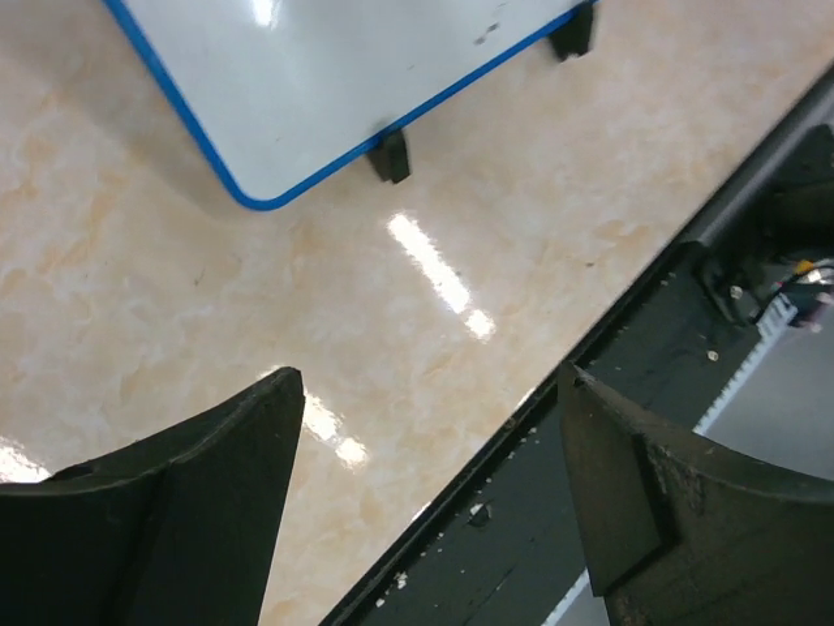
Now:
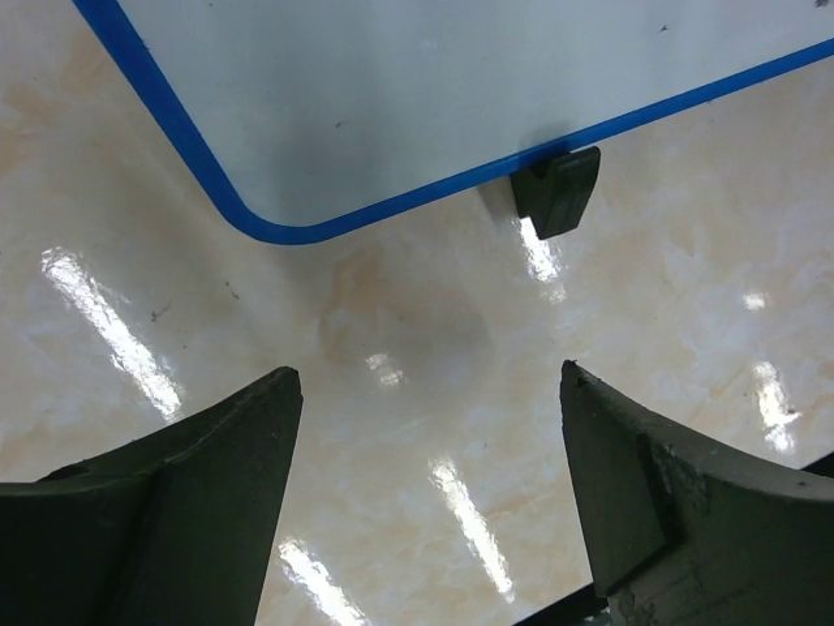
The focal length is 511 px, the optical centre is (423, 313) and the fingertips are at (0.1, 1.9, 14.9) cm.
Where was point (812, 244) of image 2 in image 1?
[554, 161]
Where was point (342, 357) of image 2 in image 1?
[307, 285]
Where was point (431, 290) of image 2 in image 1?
[347, 232]
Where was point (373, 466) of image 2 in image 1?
[345, 353]
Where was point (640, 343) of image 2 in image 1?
[479, 239]
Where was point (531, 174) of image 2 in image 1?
[376, 149]
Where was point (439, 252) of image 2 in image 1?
[344, 209]
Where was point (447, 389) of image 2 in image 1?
[374, 292]
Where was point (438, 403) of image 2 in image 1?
[372, 302]
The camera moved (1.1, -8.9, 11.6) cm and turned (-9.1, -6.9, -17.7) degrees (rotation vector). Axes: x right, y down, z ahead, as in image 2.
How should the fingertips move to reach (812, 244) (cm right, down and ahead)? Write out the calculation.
Match in image 1: (554, 161)
Lens distortion: small
With the camera's turn undone = (554, 161) rotated by (9.1, 6.9, 17.7) degrees = (689, 123)
Disparity in x = 689 − 812 = -123 px
Pixels from centre = 689 − 423 = 266 px
Depth = (focal length × move right − pixels from centre × move ahead) ÷ disparity = (511 × 1.1 − 266 × 11.6) ÷ (-123) = (562.1 − 3085.6) ÷ (-123) = -2523.5 ÷ (-123) = 20.5 cm
Right of the camera ≈ 15.8 cm
Down from the camera ≈ -2.8 cm
Offset = (right, down, depth) − fingertips = (15.8, -2.8, 20.5) − (0.1, 1.9, 14.9) = (15.7, -4.7, 5.6) cm
Would closing now pinch that exact spot? no
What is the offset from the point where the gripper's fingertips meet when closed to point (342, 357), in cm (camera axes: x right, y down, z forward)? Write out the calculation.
Match in image 1: (307, 285)
Lens distortion: small
With the camera's turn undone = (307, 285) rotated by (9.1, 6.9, 17.7) degrees = (394, 180)
Disparity in y = 180 − 357 = -177 px
Pixels from centre = 180 − 313 = -133 px
Depth = (focal length × move down − pixels from centre × move ahead) ÷ disparity = (511 × (-8.9) − (-133) × 11.6) ÷ (-177) = (-4547.9 − (-1542.8)) ÷ (-177) = -3005.1 ÷ (-177) = 17.0 cm
Right of the camera = (x − centre x) × depth ÷ focal length = (342 − 423) × 17.0 ÷ 511 = -2.7 cm
Down from the camera = (y − centre y) × depth ÷ focal length = (357 − 313) × 17.0 ÷ 511 = 1.5 cm
Offset = (right, down, depth) − fingertips = (-2.7, 1.5, 17.0) − (0.1, 1.9, 14.9) = (-2.8, -0.4, 2.1) cm
Would closing now pinch that exact spot? no
